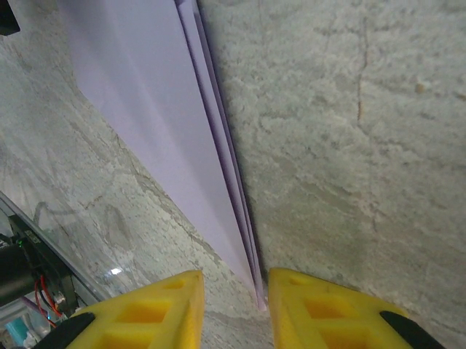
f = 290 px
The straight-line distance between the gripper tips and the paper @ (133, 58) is 9 centimetres.
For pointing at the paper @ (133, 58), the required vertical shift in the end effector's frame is up.
